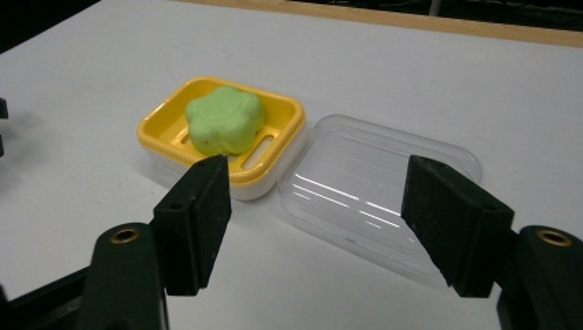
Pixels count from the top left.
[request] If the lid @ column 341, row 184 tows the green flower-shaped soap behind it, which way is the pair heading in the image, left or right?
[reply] Right.
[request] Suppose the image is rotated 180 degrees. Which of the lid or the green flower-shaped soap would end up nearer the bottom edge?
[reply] The green flower-shaped soap.
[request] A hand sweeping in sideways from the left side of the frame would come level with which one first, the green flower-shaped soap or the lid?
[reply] The green flower-shaped soap.
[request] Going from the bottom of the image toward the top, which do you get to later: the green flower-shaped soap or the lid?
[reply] The green flower-shaped soap.
